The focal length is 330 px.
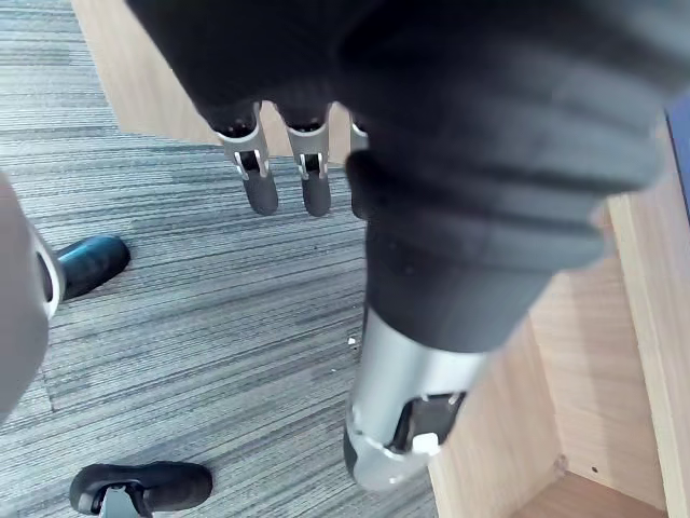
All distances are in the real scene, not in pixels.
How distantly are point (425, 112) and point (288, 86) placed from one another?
23 mm

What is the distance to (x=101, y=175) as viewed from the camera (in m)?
0.510

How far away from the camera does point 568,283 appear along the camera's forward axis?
710mm

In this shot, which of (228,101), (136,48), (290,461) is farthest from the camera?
(290,461)

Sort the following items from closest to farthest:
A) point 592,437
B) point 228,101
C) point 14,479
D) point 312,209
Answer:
1. point 228,101
2. point 312,209
3. point 14,479
4. point 592,437

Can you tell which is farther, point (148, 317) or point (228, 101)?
point (148, 317)

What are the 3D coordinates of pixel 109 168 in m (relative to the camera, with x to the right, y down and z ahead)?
(-0.388, -0.158, 0.515)

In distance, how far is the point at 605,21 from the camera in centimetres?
3.8

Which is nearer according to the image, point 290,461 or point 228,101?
point 228,101

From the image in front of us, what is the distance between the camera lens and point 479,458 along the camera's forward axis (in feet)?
2.278

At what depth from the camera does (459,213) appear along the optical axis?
4.1 centimetres

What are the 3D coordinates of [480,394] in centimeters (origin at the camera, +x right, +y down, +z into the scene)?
(27.2, 27.2, 70.9)

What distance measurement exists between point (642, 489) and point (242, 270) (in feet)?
2.994

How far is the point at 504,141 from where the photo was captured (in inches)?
1.46

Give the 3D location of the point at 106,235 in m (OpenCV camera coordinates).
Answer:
(-0.383, -0.051, 0.503)

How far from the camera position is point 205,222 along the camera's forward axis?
567 millimetres

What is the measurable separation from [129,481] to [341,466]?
0.348 meters

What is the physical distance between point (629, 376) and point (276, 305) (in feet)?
2.309

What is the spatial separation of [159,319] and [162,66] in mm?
362

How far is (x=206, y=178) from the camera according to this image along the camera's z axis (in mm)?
575

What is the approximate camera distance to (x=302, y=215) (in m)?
0.646

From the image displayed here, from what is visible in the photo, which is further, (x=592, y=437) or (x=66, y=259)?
(x=592, y=437)

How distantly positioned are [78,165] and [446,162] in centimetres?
64.8
